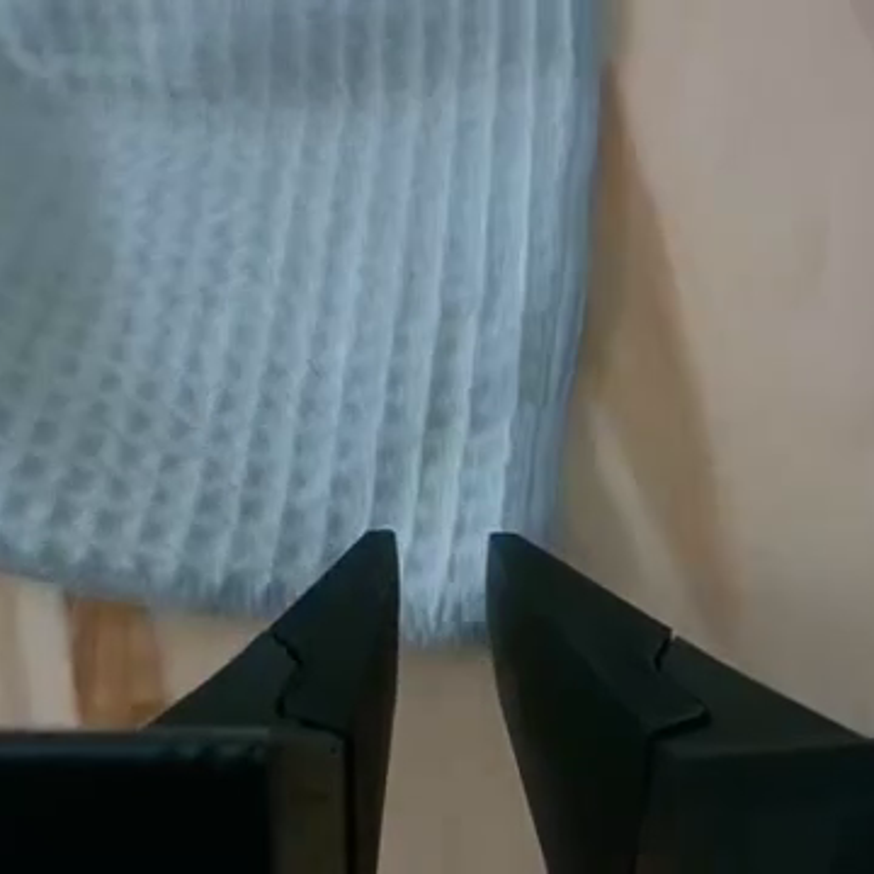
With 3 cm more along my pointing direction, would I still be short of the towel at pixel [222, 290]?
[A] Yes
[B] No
A
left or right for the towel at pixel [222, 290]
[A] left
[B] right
A
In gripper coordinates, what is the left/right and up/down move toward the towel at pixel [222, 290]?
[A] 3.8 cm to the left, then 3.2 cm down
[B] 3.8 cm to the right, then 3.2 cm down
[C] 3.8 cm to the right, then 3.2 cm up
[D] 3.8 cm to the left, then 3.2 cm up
D
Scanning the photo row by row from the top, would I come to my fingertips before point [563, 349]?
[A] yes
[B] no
B
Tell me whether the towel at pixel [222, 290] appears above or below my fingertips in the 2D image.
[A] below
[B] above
B
